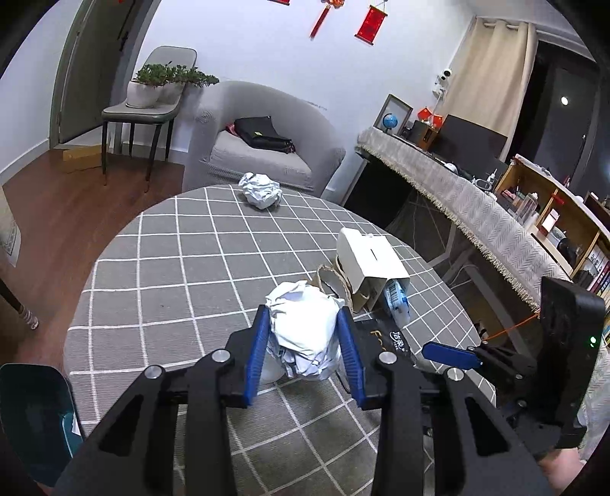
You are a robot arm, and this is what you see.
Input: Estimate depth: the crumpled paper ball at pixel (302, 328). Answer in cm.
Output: 11.0 cm
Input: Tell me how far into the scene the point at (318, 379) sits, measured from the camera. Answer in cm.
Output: 11.3 cm
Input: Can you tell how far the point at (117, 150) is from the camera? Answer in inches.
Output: 47.4 in
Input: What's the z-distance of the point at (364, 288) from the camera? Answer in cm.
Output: 21.1 cm
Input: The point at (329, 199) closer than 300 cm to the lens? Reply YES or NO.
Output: YES
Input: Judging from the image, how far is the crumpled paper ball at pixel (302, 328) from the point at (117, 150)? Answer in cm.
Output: 193.1 cm
